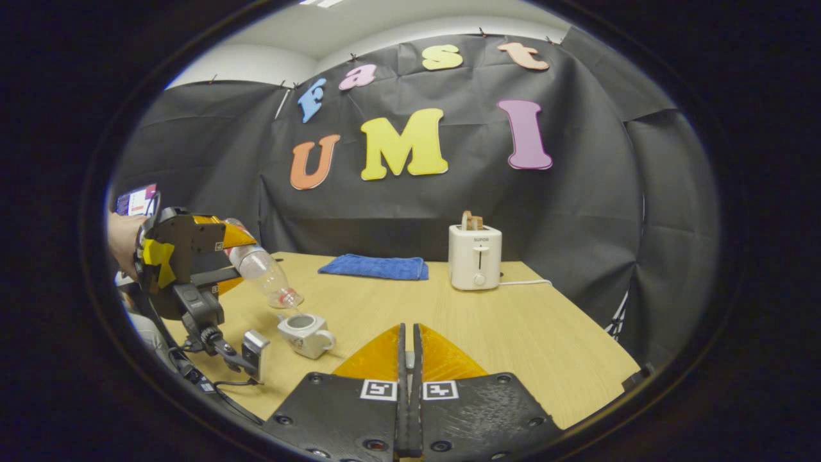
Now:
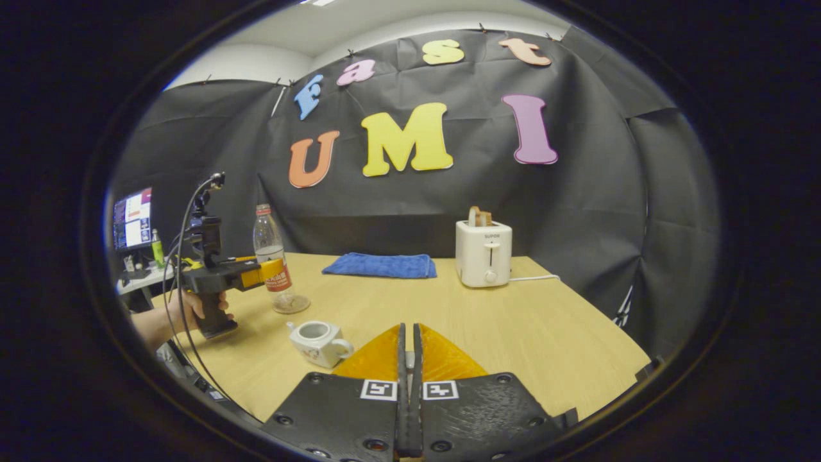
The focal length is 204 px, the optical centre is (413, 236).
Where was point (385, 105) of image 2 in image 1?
[384, 110]
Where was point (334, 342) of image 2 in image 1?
[318, 333]
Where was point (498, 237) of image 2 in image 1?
[487, 240]
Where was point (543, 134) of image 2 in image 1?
[538, 139]
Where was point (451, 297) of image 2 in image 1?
[442, 299]
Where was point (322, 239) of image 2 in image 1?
[321, 240]
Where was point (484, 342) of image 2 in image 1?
[465, 342]
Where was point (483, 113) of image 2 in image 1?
[479, 118]
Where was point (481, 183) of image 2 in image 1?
[475, 188]
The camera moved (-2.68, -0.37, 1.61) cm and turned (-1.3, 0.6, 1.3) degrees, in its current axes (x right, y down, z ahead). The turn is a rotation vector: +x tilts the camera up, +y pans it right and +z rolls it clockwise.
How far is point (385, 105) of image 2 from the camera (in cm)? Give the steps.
Match in image 1: (384, 110)
Lens distortion: too large to triangulate
Depth by eye ≈ 69.0 cm
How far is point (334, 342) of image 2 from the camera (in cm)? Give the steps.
Match in image 1: (318, 333)
Lens distortion: too large to triangulate
Depth by eye ≈ 20.8 cm
